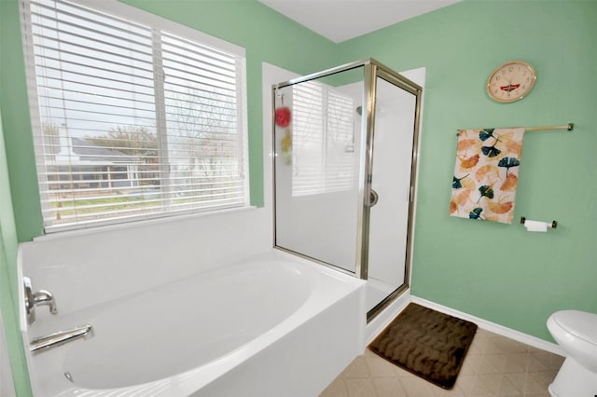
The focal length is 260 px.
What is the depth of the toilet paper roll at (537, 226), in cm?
172.9
